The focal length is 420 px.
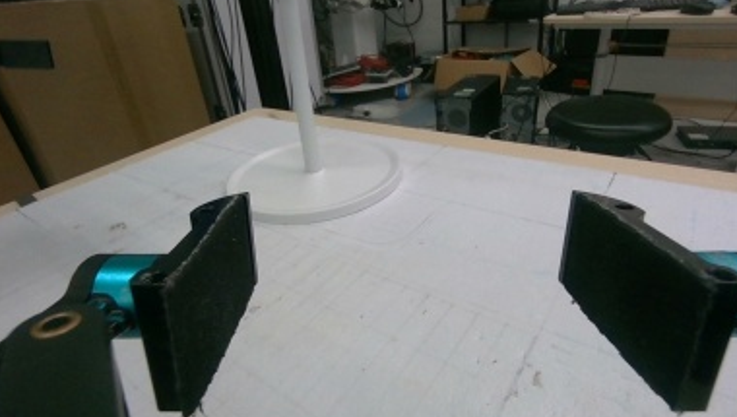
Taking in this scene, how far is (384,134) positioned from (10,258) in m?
0.469

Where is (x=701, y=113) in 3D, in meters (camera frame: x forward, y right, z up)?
(1.956, 1.550, 0.443)

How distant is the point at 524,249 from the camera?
0.347m

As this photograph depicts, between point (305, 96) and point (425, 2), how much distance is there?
3404 mm

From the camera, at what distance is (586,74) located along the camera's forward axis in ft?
8.431

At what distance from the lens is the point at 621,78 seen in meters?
1.760

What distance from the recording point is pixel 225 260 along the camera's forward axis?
0.085 meters

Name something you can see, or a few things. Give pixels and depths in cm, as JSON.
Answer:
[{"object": "stand", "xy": [317, 181], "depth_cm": 47.7}]

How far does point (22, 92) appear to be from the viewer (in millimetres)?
1414

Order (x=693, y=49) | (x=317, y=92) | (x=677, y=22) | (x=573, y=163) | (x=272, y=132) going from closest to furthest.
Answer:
1. (x=573, y=163)
2. (x=272, y=132)
3. (x=677, y=22)
4. (x=693, y=49)
5. (x=317, y=92)

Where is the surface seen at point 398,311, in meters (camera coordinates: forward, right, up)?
(0.301, 0.021, -0.073)

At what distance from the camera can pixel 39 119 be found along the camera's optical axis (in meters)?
1.460

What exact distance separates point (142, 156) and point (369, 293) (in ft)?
1.705

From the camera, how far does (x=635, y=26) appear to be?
132.0 centimetres

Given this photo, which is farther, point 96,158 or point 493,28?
point 493,28

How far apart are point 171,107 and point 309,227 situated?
69.25 inches

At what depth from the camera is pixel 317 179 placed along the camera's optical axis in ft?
1.575

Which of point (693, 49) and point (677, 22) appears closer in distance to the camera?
point (677, 22)
